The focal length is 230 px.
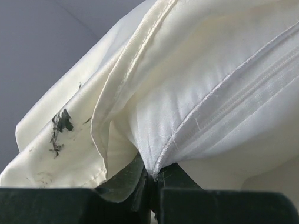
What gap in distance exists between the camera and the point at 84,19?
0.87m

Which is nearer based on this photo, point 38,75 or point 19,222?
point 19,222

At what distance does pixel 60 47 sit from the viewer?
2.754ft

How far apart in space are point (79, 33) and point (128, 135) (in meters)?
0.87

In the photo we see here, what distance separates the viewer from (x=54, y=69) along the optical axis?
0.82m

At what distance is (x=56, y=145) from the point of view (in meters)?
0.13

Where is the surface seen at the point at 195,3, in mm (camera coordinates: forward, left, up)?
(91, -18, 43)

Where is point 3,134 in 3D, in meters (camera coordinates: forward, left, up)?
(0.712, 0.433, -0.067)

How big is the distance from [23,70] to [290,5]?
797 millimetres

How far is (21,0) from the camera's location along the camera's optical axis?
0.74 meters

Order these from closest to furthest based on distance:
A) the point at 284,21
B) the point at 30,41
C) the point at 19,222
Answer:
the point at 19,222 → the point at 284,21 → the point at 30,41

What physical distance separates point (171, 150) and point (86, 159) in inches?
2.27

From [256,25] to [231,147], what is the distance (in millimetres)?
58

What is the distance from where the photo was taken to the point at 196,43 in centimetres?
10.5

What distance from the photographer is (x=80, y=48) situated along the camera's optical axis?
90.3cm

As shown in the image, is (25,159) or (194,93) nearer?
(194,93)

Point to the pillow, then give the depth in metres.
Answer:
(255, 96), 0.104 metres

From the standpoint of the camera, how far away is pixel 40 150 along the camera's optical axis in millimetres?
133
